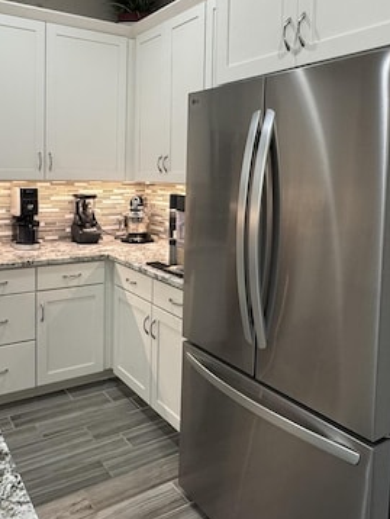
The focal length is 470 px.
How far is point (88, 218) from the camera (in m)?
3.35
